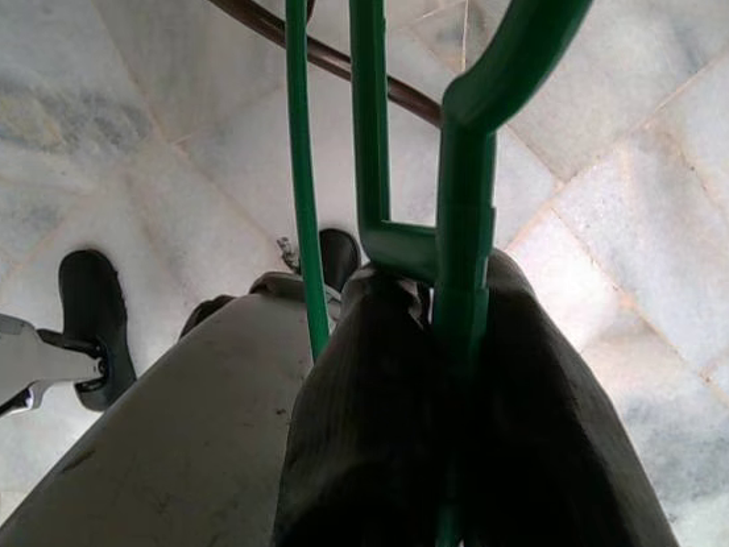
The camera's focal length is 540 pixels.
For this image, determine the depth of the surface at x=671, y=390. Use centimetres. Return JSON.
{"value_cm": 64.2}

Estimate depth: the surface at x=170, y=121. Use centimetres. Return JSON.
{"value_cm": 61.0}

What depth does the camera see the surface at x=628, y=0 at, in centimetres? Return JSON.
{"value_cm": 60.0}

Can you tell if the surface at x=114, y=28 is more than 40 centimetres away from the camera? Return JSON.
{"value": true}

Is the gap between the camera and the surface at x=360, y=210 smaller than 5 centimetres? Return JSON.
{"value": false}

